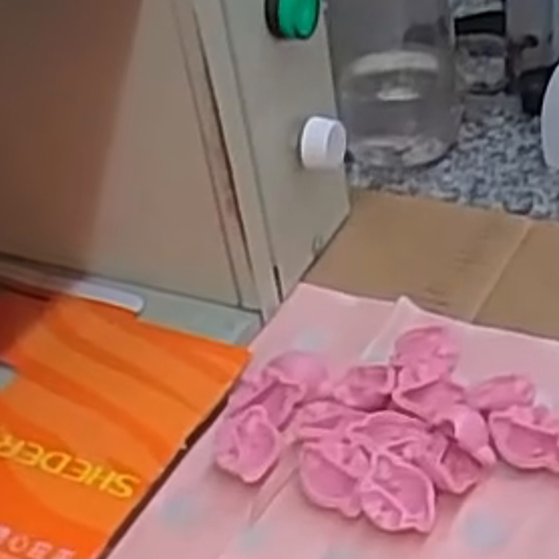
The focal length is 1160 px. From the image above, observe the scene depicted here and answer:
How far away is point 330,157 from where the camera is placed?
22.31 inches

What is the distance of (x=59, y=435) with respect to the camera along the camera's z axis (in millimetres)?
512

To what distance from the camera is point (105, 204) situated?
0.574 meters

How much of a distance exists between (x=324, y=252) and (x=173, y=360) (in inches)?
4.38

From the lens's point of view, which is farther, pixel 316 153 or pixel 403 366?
pixel 316 153

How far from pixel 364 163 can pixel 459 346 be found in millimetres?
189

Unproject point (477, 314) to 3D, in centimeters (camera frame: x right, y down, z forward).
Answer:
(9.6, 1.7, 56.0)

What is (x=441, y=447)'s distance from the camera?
0.471 m

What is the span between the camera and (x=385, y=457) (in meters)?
0.471

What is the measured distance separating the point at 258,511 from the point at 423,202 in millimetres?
239

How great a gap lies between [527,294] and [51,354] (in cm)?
23.1

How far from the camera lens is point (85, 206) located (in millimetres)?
579

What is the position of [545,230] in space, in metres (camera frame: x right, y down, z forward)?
(0.141, -0.026, 0.613)

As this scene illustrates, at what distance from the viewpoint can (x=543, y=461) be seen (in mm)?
469

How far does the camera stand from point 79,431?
513 millimetres

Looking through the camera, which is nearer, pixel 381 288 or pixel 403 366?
pixel 403 366

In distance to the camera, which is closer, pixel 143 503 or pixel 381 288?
pixel 143 503

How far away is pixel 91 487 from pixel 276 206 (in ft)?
0.569

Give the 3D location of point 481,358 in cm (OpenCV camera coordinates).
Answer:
(9.2, 3.6, 52.5)

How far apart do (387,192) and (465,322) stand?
0.447 feet

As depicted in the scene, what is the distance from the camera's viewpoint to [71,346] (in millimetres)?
559
